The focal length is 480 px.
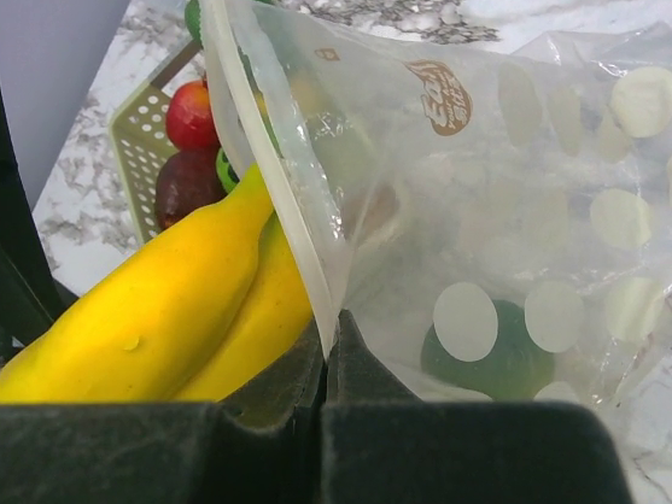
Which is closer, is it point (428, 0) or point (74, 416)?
point (74, 416)

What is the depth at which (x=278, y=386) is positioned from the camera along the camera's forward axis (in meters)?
0.09

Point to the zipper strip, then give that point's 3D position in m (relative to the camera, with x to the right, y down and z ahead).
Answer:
[270, 146], at (-0.017, -0.027, 0.124)

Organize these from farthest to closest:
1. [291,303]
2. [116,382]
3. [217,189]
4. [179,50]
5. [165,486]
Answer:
[179,50] > [217,189] > [291,303] > [116,382] > [165,486]

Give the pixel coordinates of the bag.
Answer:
(506, 206)

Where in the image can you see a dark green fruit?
(494, 353)

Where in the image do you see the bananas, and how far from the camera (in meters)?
(156,315), 0.113 meters

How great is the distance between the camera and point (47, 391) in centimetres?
11.5

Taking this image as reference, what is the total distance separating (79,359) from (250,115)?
0.238ft

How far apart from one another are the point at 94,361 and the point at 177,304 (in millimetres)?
23

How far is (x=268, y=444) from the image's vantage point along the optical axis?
4.4 centimetres

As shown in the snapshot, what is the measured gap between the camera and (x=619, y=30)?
0.33 metres

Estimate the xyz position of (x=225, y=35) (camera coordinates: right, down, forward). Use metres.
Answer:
(-0.030, -0.058, 0.128)

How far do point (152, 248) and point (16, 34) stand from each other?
2.282 ft

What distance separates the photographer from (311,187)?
0.13 metres

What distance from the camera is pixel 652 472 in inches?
10.32

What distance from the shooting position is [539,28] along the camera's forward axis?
363 millimetres

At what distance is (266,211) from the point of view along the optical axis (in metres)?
0.14

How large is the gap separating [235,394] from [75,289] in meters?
0.58

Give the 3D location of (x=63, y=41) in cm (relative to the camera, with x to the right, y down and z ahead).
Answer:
(-38.3, -29.6, 67.4)

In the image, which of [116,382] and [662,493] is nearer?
[116,382]
